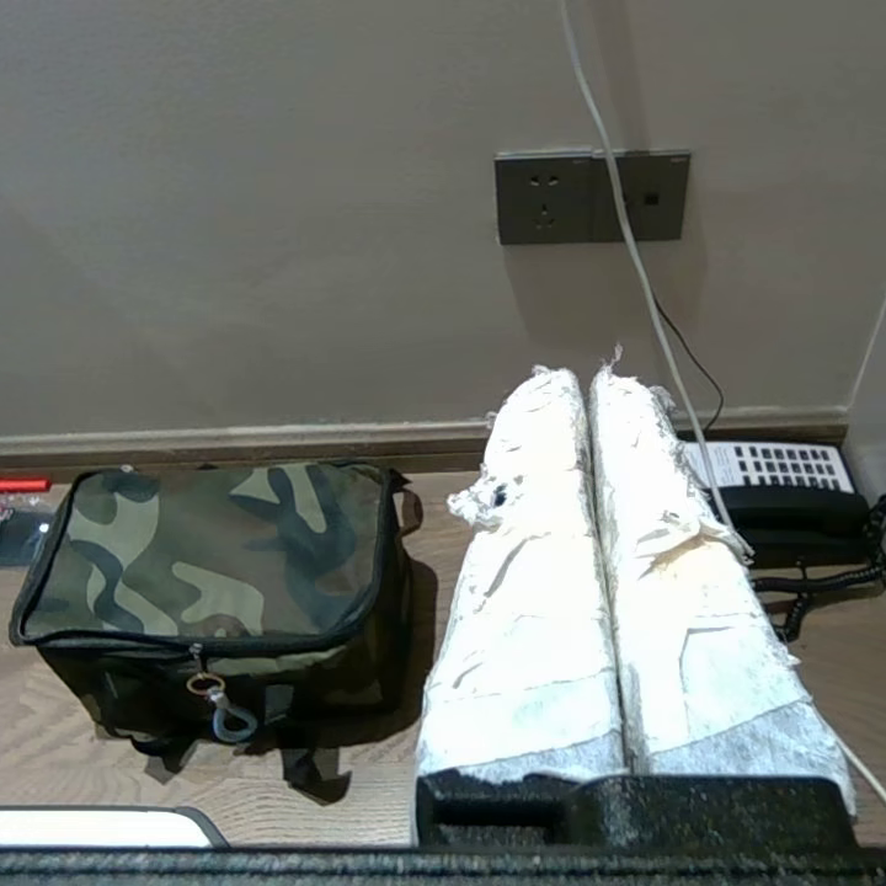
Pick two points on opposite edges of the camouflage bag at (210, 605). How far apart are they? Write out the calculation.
Physical span ≈ 25.0 cm
Endpoints: (207, 732), (215, 466)
Apparent span = sqrt((215 - 207)^2 + (732 - 466)^2) = 266 px
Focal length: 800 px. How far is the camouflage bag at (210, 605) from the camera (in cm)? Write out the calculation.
Depth = focal length * physical span / apparent span = 800 * 25.0 / 266 = 75.2 cm
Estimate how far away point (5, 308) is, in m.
0.830
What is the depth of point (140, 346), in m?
0.872
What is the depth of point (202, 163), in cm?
71.7
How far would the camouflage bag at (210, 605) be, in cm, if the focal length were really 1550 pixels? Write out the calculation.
Depth = focal length * physical span / apparent span = 1550 * 25.0 / 266 = 145.7 cm
